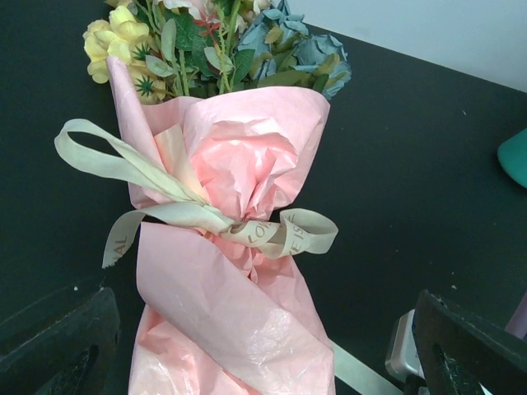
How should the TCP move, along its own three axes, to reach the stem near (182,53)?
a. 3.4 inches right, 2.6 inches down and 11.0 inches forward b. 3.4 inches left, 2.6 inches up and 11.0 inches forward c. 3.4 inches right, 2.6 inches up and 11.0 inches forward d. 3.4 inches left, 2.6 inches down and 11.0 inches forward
b
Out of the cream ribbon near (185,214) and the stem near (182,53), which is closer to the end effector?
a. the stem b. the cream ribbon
b
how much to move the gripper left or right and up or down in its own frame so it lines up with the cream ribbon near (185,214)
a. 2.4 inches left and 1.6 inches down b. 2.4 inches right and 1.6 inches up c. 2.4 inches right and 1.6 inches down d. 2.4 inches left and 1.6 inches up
a
